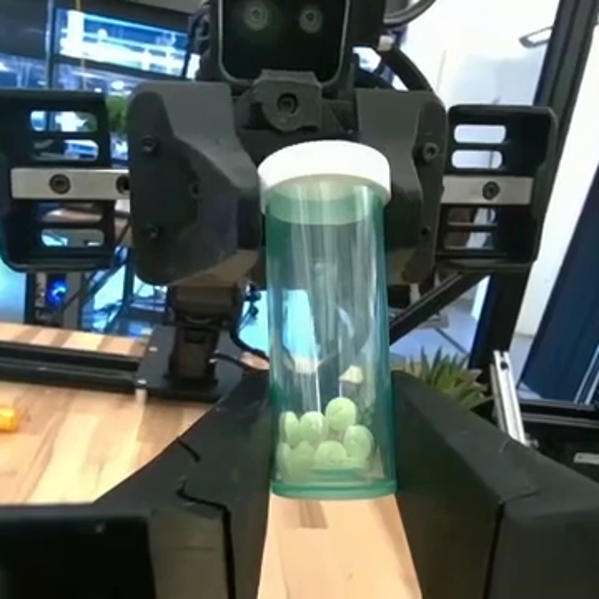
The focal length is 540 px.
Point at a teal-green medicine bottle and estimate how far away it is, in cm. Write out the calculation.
Location: (326, 177)
Edges: (323, 142), (330, 498)
Size in pixels = sqrt((330 - 323)^2 + (498 - 142)^2) = 356 px
Physical size ≈ 6.2 cm
Depth = focal length * physical size / size in pixels = 540 * 6.2 / 356 = 9.4 cm
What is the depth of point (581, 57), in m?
0.576
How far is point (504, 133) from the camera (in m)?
0.189
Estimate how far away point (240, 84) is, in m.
0.182
